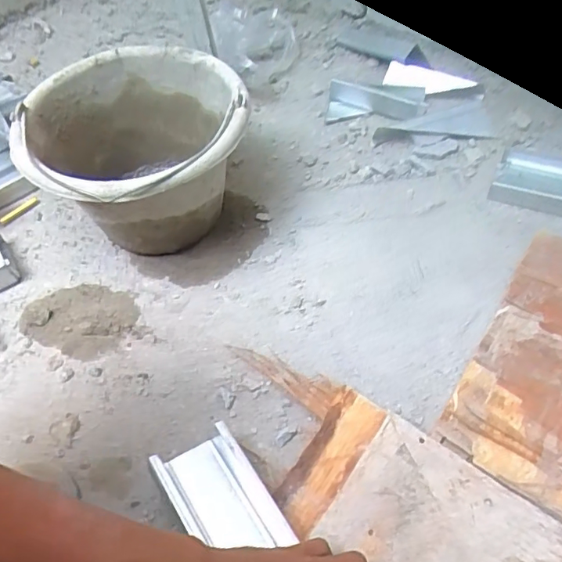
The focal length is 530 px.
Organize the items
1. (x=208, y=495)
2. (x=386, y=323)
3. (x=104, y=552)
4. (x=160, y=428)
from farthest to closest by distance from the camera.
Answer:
(x=386, y=323)
(x=160, y=428)
(x=208, y=495)
(x=104, y=552)

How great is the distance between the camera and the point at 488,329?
0.570m

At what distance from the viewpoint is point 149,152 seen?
703 mm

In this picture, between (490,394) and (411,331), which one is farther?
(411,331)

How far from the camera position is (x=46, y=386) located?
0.582 metres

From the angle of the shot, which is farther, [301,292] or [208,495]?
[301,292]

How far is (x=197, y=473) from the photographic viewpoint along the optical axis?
0.488 meters

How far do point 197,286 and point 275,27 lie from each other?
55.2cm

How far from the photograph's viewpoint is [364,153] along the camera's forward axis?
0.766m

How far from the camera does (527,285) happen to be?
58.5cm

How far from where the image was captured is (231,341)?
59.8 cm

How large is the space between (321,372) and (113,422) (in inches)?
8.86

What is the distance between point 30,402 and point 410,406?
40.5cm

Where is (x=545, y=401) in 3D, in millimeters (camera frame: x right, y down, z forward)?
(255, 116, 508)

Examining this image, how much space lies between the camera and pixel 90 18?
43.26 inches

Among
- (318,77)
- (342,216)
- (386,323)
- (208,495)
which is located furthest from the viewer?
(318,77)

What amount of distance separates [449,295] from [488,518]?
24.9 centimetres

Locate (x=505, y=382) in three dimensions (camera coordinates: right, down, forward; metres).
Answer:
(0.223, 0.101, 0.525)

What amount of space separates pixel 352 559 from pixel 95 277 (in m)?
0.450

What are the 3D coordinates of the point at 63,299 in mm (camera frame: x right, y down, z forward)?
(-266, 22, 646)

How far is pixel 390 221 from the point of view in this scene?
691 mm

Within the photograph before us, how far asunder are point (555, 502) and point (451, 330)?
19.5cm

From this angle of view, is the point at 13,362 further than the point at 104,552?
Yes
